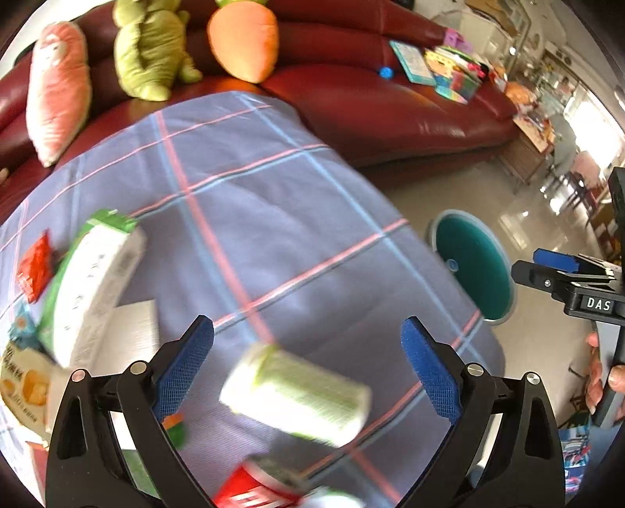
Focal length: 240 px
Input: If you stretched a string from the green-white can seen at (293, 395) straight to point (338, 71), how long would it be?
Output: Approx. 100.3 cm.
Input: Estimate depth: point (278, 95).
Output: Approx. 57.6 cm.
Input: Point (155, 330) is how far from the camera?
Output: Approx. 17.3 cm.
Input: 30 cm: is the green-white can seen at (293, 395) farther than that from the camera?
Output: Nope.
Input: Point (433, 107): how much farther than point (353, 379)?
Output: Approx. 51.3 cm.
